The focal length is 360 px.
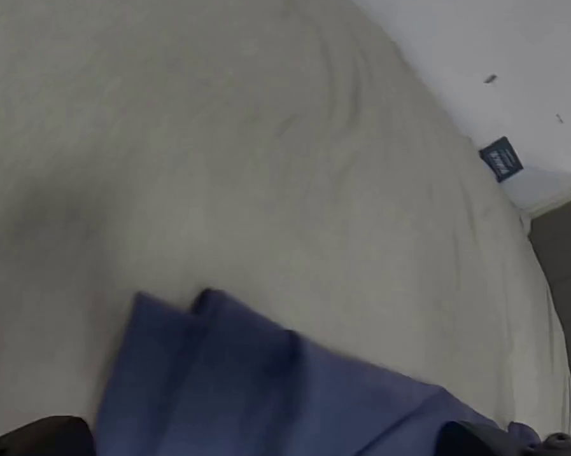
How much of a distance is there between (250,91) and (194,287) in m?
0.181

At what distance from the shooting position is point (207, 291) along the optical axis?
0.605ft

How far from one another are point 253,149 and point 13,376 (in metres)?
0.211

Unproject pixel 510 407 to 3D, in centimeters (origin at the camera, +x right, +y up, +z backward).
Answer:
(37.2, -28.5, -47.1)

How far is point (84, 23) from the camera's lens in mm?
199

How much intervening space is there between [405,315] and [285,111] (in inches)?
8.65

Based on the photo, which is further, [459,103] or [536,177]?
[536,177]

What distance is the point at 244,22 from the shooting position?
0.335 m

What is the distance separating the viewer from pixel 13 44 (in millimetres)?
157

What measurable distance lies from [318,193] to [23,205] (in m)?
0.217

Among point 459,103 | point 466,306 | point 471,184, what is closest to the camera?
point 466,306

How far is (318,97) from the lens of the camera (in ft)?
1.199

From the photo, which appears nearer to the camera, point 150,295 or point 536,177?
point 150,295

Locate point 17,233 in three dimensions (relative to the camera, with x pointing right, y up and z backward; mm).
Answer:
(-117, -1, -131)

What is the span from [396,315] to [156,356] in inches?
9.11

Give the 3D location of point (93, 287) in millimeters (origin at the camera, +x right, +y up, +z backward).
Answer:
(-87, -26, -148)

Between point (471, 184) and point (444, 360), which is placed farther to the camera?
point (471, 184)

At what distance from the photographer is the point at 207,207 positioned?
21.2cm

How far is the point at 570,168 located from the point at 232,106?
1.451m

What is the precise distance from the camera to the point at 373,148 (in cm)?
41.3

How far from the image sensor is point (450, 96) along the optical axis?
1.075m

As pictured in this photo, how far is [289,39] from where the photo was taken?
385 mm

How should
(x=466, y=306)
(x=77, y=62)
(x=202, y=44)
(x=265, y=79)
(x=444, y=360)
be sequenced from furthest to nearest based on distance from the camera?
1. (x=466, y=306)
2. (x=444, y=360)
3. (x=265, y=79)
4. (x=202, y=44)
5. (x=77, y=62)
